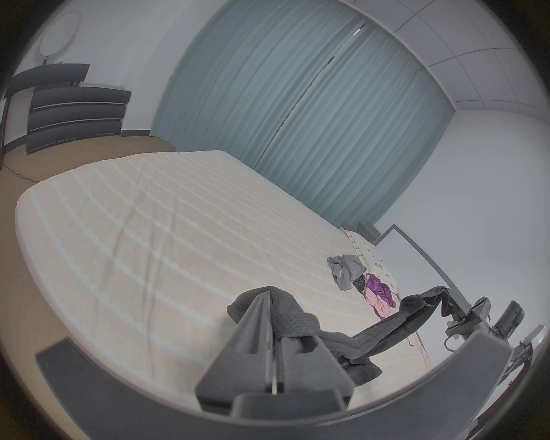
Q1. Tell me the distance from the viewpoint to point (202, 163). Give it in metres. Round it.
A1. It's roughly 0.82 metres from the lens.

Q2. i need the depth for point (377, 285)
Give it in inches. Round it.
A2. It's roughly 27 inches from the lens.

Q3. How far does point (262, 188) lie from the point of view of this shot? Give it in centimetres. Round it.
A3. Estimated at 107 centimetres.

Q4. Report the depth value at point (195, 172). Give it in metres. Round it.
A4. Estimated at 0.67 metres.

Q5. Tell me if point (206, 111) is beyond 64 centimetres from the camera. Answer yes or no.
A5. Yes

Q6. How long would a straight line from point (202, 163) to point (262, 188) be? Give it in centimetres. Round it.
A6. They're about 45 centimetres apart.

